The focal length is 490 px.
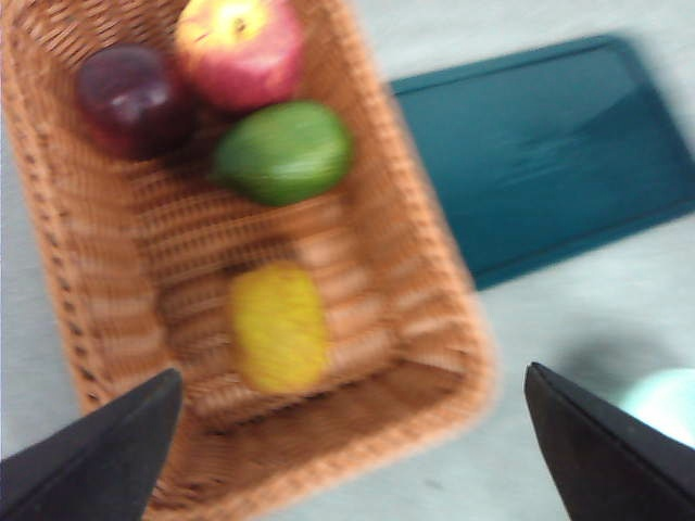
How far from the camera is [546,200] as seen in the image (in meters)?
0.36

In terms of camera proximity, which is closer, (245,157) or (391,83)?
(245,157)

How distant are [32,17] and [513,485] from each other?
38.7 cm

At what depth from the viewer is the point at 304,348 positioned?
251 millimetres

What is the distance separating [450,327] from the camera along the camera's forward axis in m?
0.27

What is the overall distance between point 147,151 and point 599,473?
0.27 m

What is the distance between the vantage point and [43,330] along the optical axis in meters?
0.28

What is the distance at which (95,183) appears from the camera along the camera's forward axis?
0.28 metres

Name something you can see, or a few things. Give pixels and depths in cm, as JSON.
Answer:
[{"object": "plate", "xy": [542, 152], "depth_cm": 36.9}, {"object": "golden-brown fruit", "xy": [279, 326], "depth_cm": 24.7}, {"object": "brown wicker basket", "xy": [43, 216], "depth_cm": 24.3}, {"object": "green fruit", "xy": [283, 152], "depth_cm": 27.1}, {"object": "red apple", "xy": [241, 50], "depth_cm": 26.3}, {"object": "dark purple fruit", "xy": [137, 99], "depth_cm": 25.7}]

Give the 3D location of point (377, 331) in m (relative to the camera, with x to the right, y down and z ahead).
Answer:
(0.014, 0.044, 0.308)

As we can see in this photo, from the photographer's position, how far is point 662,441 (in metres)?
0.08

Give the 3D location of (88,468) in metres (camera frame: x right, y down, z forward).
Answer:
(-0.047, 0.036, 0.087)

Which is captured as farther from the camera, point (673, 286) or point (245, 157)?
point (673, 286)

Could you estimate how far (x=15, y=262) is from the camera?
0.949ft

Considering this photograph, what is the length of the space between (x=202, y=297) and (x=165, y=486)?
0.10 m

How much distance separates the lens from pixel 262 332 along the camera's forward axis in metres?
0.25

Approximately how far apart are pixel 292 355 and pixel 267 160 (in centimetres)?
10.7
